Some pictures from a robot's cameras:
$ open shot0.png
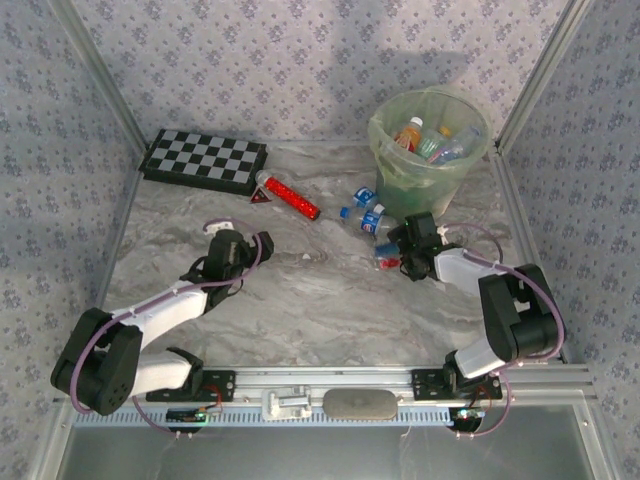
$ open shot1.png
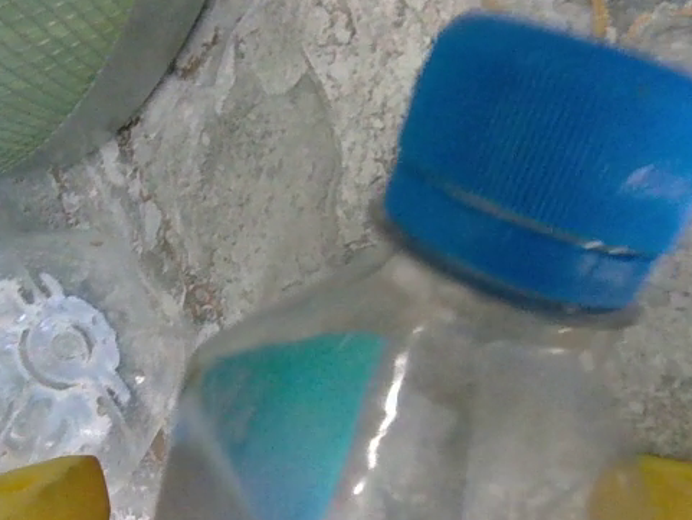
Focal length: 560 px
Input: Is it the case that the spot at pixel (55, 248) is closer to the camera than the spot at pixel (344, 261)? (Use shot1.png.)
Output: No
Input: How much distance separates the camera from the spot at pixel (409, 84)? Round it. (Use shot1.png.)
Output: 10 cm
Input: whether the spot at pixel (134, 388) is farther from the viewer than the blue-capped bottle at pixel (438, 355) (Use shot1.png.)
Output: Yes
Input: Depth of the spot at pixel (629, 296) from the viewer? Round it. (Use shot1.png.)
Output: 8 cm
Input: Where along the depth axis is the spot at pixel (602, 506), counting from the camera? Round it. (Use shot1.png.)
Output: 9 cm
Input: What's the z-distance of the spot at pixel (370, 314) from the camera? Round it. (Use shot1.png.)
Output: 10 cm
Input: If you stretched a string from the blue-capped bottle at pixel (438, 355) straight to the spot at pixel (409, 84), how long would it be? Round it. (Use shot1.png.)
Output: 5 cm
